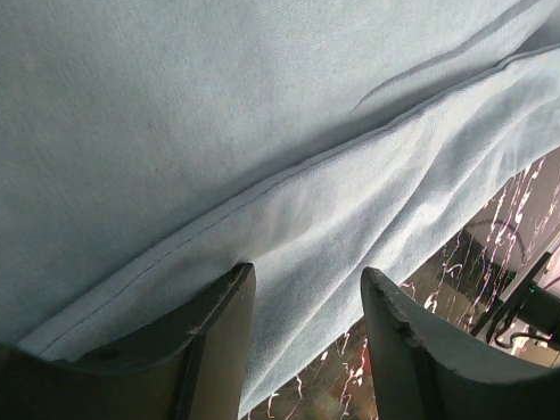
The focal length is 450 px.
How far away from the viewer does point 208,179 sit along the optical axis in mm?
128

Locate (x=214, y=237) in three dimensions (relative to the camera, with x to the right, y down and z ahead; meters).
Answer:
(-0.019, 0.008, 0.133)

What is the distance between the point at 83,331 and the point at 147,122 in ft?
0.182

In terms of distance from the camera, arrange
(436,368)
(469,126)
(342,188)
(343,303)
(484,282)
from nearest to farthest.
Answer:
(436,368) < (342,188) < (343,303) < (469,126) < (484,282)

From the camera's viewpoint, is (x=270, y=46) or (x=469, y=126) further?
(x=469, y=126)

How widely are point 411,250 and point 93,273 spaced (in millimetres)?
164

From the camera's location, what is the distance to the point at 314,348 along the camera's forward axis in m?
0.200

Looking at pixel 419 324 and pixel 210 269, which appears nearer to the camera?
pixel 419 324

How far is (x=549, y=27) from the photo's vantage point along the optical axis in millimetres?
249

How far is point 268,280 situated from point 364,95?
0.076m

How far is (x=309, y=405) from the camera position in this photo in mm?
269

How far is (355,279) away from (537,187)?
13.60 inches

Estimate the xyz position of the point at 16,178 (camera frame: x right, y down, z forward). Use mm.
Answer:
(-53, -6, 94)

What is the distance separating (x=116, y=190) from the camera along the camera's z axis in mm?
110

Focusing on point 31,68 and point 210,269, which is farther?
point 210,269

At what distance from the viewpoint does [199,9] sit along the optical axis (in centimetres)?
10.4

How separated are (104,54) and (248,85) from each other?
1.58 inches

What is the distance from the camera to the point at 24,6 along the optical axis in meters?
0.081

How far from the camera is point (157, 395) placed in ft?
0.204

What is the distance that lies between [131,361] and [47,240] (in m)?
0.048

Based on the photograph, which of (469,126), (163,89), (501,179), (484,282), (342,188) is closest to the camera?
(163,89)

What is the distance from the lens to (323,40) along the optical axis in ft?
0.441

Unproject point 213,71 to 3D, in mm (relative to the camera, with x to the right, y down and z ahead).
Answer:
(-17, -35, 113)
